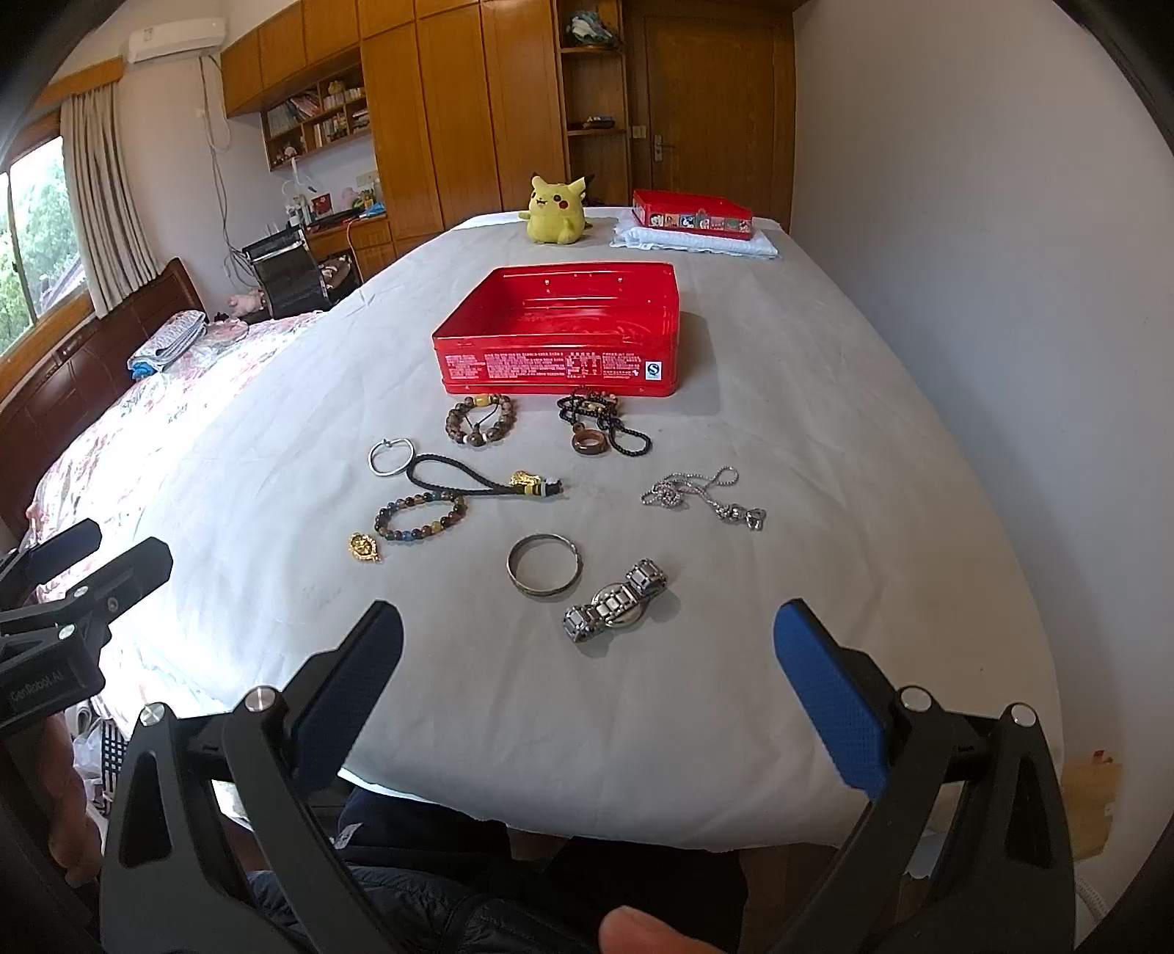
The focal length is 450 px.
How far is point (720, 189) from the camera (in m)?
2.33
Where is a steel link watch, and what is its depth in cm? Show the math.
Pixel: (615, 611)
Endpoints: (570, 637), (664, 573)
Size in the image = √((664 − 570)² + (637 − 573)²) = 114 px
Physical size ≈ 6.8 cm
Depth = focal length × physical size ÷ size in the image = 450 × 6.8 ÷ 114 = 26.8 cm
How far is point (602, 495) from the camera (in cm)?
34.0
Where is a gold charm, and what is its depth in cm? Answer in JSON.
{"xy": [478, 481], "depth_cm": 35.8}
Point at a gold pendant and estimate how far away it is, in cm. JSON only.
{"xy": [364, 547], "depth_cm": 31.0}
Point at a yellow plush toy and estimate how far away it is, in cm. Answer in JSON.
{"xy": [555, 211], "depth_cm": 81.6}
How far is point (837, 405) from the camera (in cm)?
41.3
